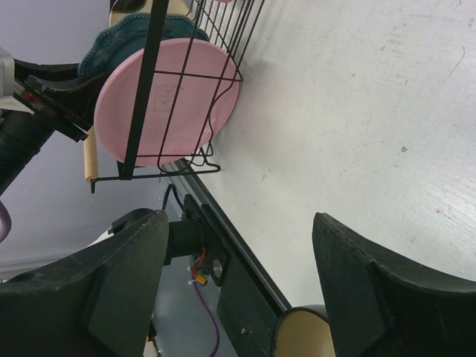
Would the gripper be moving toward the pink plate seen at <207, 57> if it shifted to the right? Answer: no
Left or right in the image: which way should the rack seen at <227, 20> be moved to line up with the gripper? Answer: right
